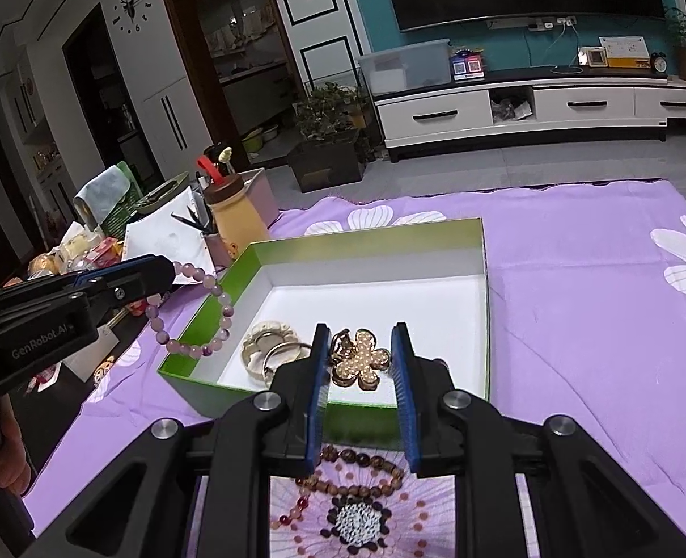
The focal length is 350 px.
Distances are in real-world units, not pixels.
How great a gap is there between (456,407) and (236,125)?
307.8cm

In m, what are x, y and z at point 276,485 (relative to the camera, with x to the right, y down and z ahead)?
(-0.055, 0.167, 0.243)

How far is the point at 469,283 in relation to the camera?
0.35 m

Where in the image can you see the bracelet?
(199, 307)

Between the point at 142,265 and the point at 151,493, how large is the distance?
13.7 cm

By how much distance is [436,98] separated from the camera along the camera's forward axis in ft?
5.08

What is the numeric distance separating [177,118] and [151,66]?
54.7 cm

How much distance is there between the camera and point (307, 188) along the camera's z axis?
1.93m

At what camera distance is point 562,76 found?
125.3cm

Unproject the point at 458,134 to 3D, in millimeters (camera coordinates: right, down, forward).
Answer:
(605, -750, 1643)

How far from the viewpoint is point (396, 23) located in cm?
159.0

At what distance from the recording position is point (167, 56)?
6.824 feet

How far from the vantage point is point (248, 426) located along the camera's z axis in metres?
0.07

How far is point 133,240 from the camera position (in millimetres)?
517

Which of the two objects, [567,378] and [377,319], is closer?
[567,378]

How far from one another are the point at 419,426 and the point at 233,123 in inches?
120.39

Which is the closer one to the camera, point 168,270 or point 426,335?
point 168,270

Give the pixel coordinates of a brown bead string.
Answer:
(362,469)

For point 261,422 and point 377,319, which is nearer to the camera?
point 261,422

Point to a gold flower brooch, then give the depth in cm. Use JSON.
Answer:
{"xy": [360, 359], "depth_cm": 11.9}
